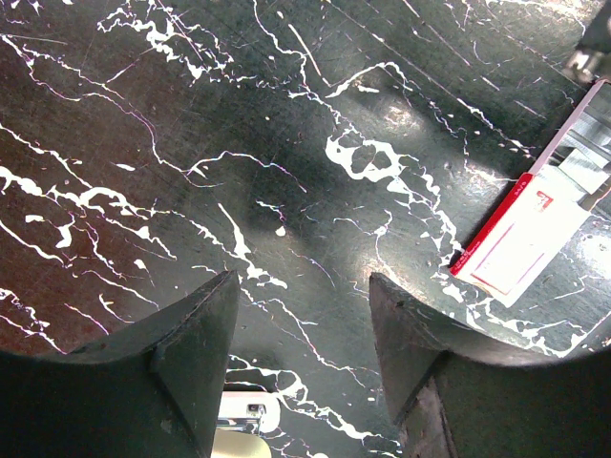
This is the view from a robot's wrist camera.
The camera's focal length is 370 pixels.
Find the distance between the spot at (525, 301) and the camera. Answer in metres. 0.226m
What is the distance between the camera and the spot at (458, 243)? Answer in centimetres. 21.6cm
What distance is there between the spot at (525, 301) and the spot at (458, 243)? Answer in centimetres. 5.8cm
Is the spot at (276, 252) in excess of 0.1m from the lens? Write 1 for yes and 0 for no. 1
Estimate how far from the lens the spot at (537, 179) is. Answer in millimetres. 193mm
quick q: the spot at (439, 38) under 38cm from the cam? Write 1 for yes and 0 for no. 1
